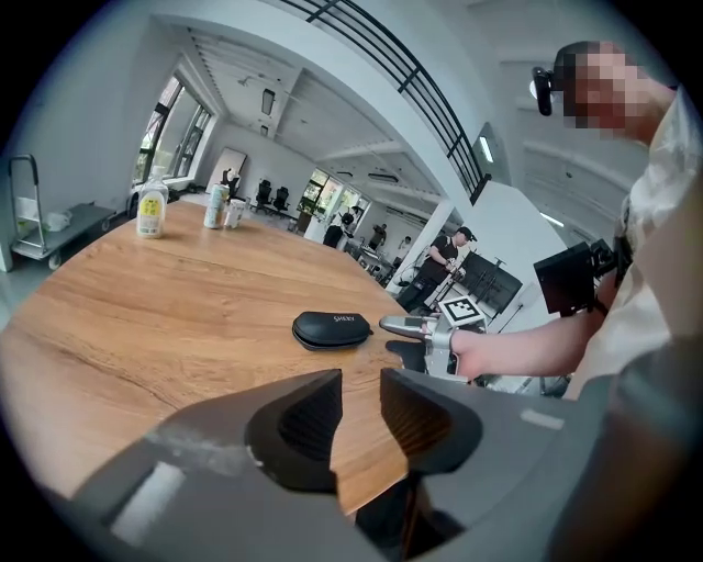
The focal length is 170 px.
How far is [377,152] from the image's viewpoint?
2.613m

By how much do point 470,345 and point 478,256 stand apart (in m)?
3.365

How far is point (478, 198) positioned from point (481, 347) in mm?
4317

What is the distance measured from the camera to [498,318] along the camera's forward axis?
237.3 centimetres

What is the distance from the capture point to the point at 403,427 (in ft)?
0.246

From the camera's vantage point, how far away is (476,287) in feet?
8.780

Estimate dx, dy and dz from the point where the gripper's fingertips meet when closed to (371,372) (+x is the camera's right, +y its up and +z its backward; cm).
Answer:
(2.0, -11.2, -18.1)

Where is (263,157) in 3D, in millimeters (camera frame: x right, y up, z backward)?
(-2824, 3841, -3884)

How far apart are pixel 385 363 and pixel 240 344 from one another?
27.4 centimetres

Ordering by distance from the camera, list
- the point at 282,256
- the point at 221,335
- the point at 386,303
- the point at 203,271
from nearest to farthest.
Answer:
the point at 221,335
the point at 203,271
the point at 282,256
the point at 386,303

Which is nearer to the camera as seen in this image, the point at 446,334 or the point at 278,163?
the point at 446,334

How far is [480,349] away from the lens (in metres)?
0.204

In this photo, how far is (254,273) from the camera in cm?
37.0

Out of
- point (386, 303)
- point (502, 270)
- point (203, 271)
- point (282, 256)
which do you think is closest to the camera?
point (203, 271)

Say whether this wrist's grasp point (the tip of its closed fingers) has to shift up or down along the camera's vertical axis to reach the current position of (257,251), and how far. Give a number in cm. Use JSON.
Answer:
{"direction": "up", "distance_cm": 15.7}

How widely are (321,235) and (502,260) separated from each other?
12.189 ft

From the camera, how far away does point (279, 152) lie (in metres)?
4.015

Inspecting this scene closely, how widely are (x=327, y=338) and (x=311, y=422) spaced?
20.5 centimetres

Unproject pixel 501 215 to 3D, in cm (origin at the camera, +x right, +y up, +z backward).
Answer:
(291.1, 140.1, -258.8)

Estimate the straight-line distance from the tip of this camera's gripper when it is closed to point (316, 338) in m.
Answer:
0.168

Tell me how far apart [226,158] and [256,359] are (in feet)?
19.468

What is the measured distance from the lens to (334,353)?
0.290 meters

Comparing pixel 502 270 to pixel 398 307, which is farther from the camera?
pixel 502 270

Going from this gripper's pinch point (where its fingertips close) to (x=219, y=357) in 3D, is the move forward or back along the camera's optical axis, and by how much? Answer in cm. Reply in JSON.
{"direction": "forward", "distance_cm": 6.0}

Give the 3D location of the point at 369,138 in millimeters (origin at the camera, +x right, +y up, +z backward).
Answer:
(228, 2663, -2447)

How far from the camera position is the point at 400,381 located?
0.272 feet
